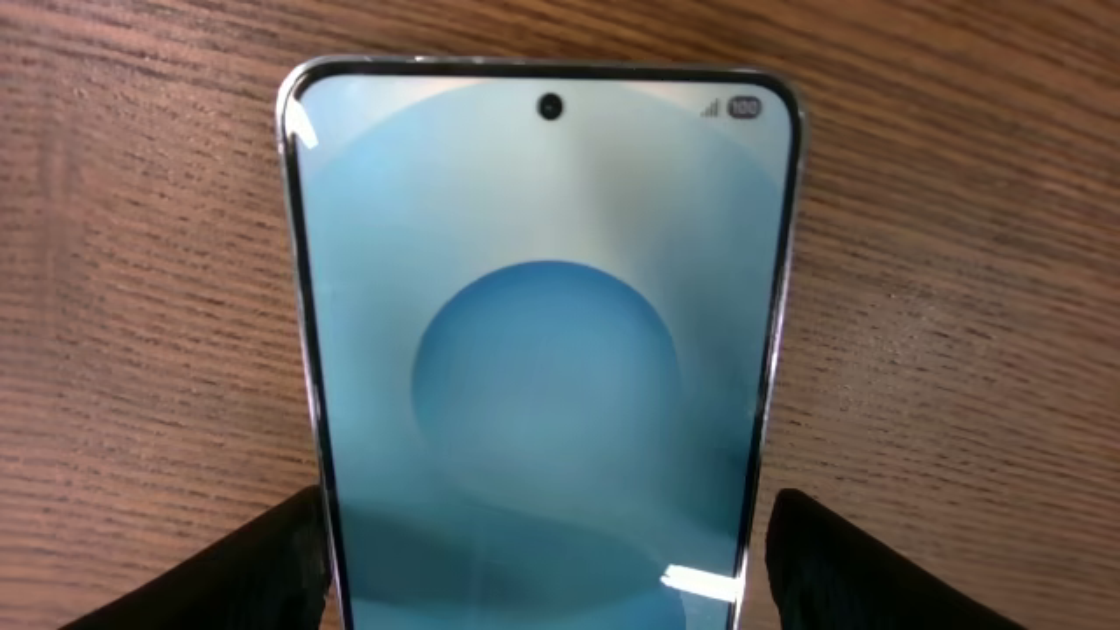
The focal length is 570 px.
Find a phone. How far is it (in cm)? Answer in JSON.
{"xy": [543, 203], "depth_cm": 7.6}
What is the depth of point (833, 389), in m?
0.101
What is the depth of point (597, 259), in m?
0.079
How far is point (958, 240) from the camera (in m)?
0.095
